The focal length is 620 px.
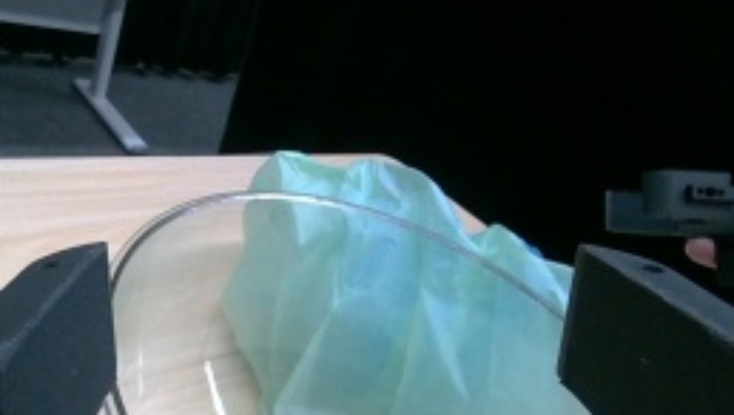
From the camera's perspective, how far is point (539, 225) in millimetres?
1348

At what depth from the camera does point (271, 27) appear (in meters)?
1.668

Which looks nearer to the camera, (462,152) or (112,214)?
(112,214)

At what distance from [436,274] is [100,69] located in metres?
2.238

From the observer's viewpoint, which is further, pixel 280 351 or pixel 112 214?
pixel 112 214

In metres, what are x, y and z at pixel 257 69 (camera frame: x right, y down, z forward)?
(-0.308, -0.382, 1.711)

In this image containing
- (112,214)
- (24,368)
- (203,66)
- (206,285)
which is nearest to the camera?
(24,368)

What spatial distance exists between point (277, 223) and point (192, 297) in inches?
1.42

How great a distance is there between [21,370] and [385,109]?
64.90 inches

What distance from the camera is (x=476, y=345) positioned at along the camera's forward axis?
0.210 meters

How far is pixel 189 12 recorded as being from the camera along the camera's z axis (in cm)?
265.7

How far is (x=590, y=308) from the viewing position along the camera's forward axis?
10.8 centimetres

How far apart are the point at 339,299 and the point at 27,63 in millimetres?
2529

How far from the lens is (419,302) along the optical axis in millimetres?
213

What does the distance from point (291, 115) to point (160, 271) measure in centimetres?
161.9

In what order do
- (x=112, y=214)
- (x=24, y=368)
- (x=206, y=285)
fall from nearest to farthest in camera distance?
1. (x=24, y=368)
2. (x=206, y=285)
3. (x=112, y=214)

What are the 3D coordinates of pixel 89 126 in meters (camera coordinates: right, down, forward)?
(-0.969, -0.285, 2.065)

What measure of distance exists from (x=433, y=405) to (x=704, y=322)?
138 mm

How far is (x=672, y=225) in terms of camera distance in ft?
1.255

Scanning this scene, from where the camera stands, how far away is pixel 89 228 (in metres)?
0.412

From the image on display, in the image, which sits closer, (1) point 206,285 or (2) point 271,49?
(1) point 206,285

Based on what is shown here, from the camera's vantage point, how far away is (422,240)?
0.215 m

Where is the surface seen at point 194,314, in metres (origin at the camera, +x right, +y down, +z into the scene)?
(-0.055, 0.034, 0.190)
